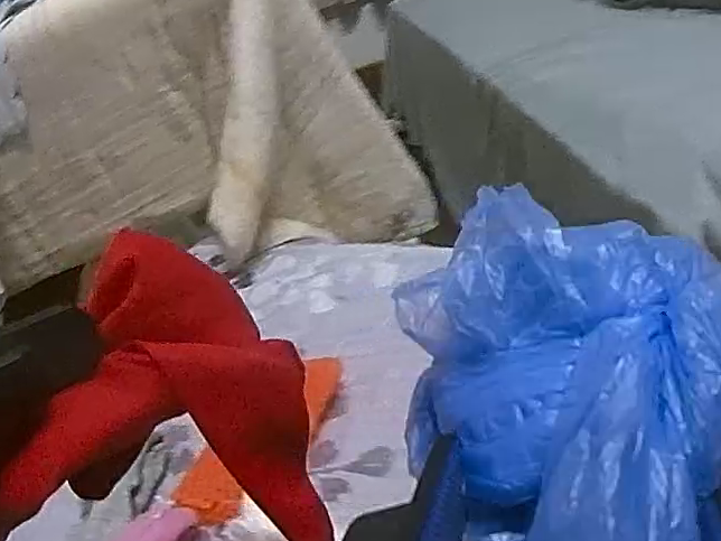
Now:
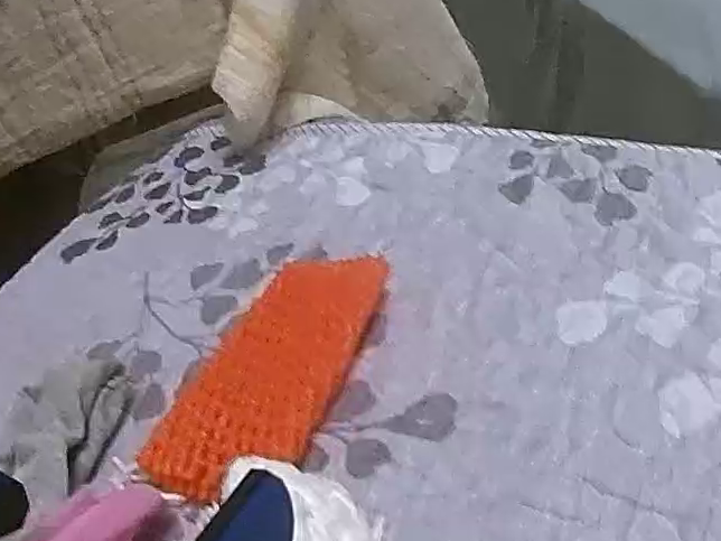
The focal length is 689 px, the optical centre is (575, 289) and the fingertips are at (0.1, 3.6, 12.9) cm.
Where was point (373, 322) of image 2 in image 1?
[334, 400]
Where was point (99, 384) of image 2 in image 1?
[146, 449]
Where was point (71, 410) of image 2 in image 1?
[129, 467]
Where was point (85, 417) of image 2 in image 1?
[139, 471]
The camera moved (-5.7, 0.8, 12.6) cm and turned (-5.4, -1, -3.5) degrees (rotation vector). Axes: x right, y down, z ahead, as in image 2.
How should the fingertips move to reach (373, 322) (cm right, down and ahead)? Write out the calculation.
Same point in image 1: (334, 400)
Lens distortion: too large to triangulate
Depth by eye ~ 30.0 cm
Right of the camera ~ -9.1 cm
Down from the camera ~ 1.5 cm
From the fingertips = (right, down, depth) - fingertips = (-9.1, 1.5, 30.0) - (0.1, 3.6, 12.9) = (-9.2, -2.1, 17.1) cm
Would the fingertips close on that exact spot? no
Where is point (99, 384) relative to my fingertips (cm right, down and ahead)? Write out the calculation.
Same point in image 1: (146, 449)
Lens distortion: too large to triangulate
Depth by eye ~ 24.8 cm
Right of the camera ~ -21.0 cm
Down from the camera ~ 4.2 cm
From the fingertips = (right, down, depth) - fingertips = (-21.0, 4.2, 24.8) - (0.1, 3.6, 12.9) = (-21.1, 0.6, 11.9) cm
Would the fingertips close on that exact spot? no
